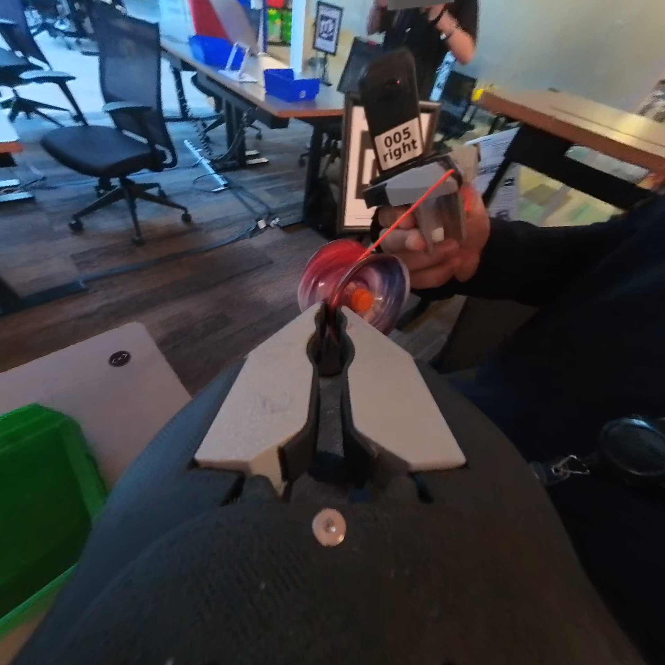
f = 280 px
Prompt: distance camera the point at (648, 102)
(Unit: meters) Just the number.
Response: 4.454

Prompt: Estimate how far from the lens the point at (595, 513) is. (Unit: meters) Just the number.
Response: 0.169

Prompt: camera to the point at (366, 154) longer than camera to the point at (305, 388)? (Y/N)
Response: Y

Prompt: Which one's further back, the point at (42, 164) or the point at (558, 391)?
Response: point at (42, 164)

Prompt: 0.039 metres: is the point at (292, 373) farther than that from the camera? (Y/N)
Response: Y

